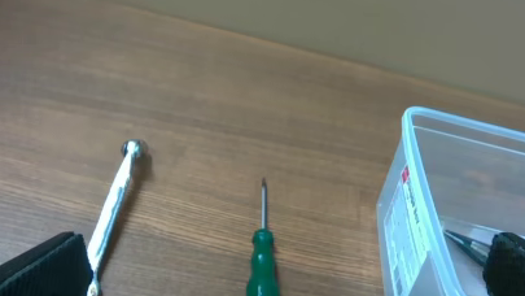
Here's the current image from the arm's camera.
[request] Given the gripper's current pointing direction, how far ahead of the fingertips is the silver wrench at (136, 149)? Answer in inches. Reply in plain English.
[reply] The approach depth from the fingertips to the silver wrench at (136, 149) is about 8.4 in.
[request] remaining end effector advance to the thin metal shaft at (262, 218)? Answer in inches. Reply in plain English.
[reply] Moving straight along its axis, the tool tip reaches the level of the thin metal shaft at (262, 218) after 7.2 in.
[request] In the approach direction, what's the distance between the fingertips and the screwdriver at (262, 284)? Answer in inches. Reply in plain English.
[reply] In the gripper's forward direction, the gap from the tips to the screwdriver at (262, 284) measures 4.5 in.
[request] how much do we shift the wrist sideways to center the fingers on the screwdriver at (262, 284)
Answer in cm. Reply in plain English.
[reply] To line the gripper up with the screwdriver at (262, 284), it needs to move 1.8 cm to the left.
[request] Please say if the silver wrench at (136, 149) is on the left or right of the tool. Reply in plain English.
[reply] To grasp the silver wrench at (136, 149), the jaws have to slide left.
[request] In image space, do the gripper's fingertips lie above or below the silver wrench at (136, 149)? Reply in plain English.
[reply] The gripper's fingertips appear below the silver wrench at (136, 149) in the camera image.
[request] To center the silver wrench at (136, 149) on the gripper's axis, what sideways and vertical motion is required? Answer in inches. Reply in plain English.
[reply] The sideways and vertical offset from the gripper's axis to the silver wrench at (136, 149) is 4.9 in to the left and 4.3 in down.
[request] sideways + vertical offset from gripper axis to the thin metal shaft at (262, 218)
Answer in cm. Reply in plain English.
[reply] To line the gripper up with the thin metal shaft at (262, 218) in its own frame, it should move 2.3 cm to the left and 15.2 cm down.
